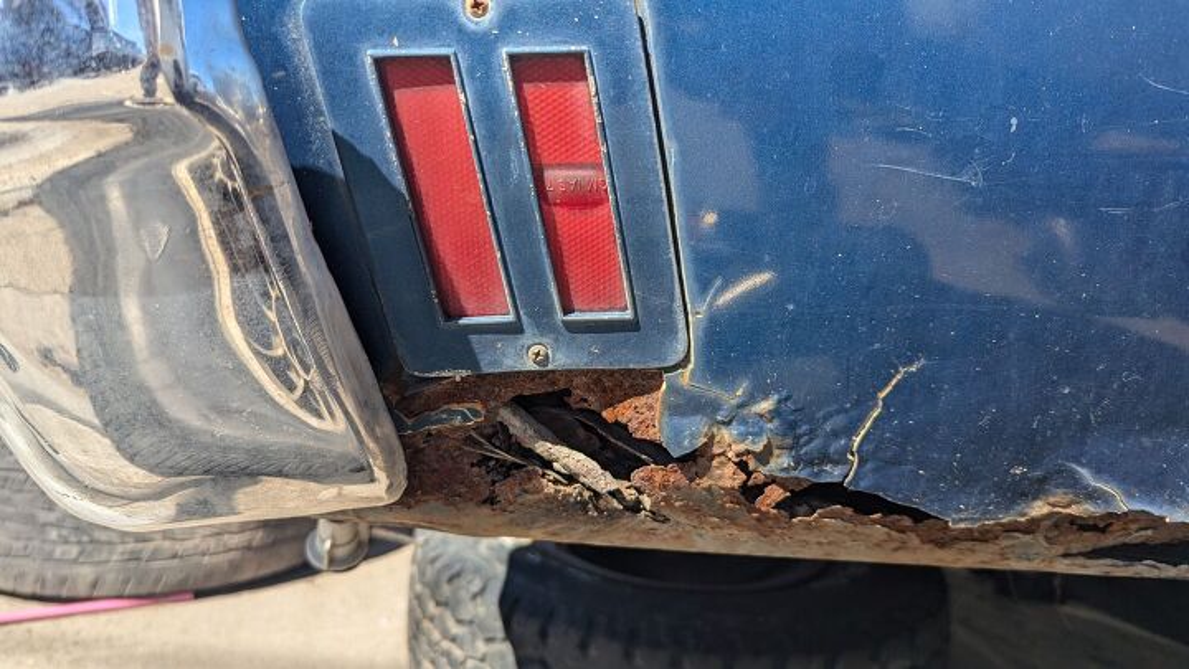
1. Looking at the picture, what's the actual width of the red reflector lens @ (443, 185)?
2.4 cm or so.
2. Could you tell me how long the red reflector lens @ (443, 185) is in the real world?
Somewhere around 9.3 cm.
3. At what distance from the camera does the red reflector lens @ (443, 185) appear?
60.7 cm, roughly.
